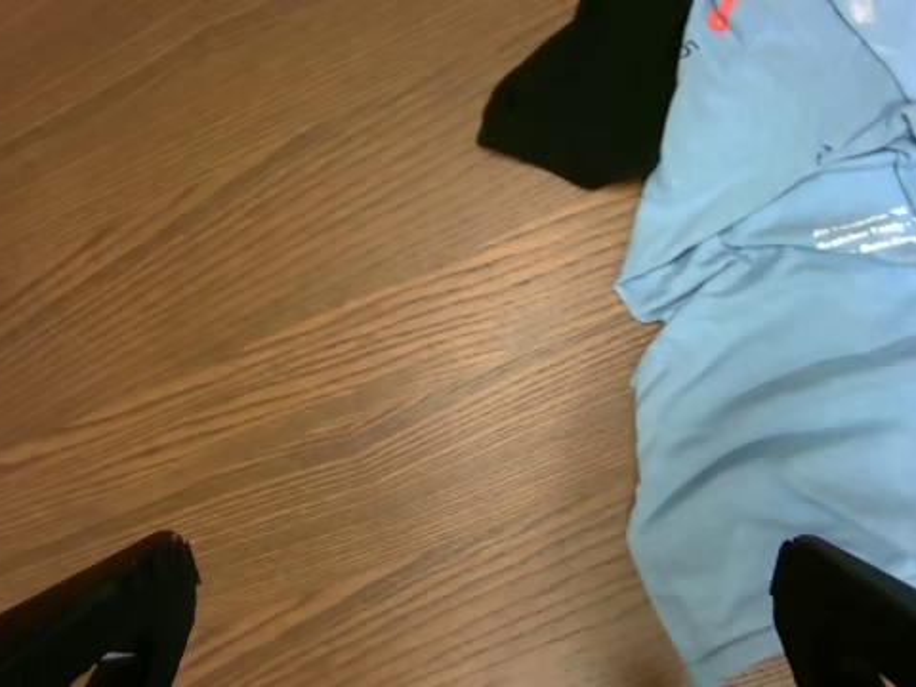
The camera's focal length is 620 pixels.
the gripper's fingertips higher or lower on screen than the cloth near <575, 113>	Lower
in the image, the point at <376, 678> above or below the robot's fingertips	Below
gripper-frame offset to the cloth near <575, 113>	Right: 5 cm; up: 4 cm; forward: 31 cm
